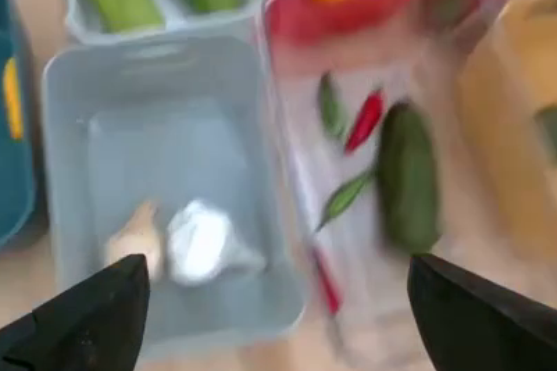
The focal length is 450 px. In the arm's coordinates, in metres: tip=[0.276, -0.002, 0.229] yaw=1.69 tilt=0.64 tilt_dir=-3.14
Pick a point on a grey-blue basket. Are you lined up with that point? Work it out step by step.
Grey-blue basket: pixel (110, 112)
Where the gripper would land if lowered vertically: (224, 309)
Gap right in the picture ≈ -0.091 m
Gap up in the picture ≈ 0.149 m
Picture right, in the arm's axes = (cos(yaw), sin(yaw)) = (cos(1.69), sin(1.69)) = (-0.119, 0.993)
Picture up, in the arm's axes = (-sin(yaw), cos(yaw)) = (-0.993, -0.119)
Move = gap right · picture right + gap up · picture up = -0.091 · (-0.119, 0.993) + 0.149 · (-0.993, -0.119) = (-0.137, -0.108) m
New position = tip + move = (0.276, -0.002) + (-0.137, -0.108) = (0.139, -0.110) m
Length of the move = √((-0.137)² + (-0.108)²) = 0.174 m
Lined up (within 0.02 m)? 0.174 ≥ 0.02, so no
